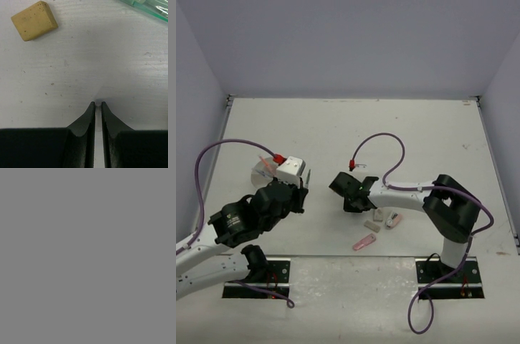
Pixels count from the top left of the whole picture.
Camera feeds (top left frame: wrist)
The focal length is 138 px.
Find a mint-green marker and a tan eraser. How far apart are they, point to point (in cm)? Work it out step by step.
Mint-green marker: at (163, 8), depth ≈ 10.4 cm
Tan eraser: at (34, 20), depth ≈ 11.5 cm
Difference across the image ≈ 10.4 cm
Depth difference = 11.5 − 10.4 = 1.1 cm
Straight-line distance = √(difference across the image² + depth difference²) = √(10.4² + 1.1²) = 10.5 cm
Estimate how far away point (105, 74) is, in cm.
13.8
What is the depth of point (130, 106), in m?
0.149
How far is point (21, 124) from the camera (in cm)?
17.9
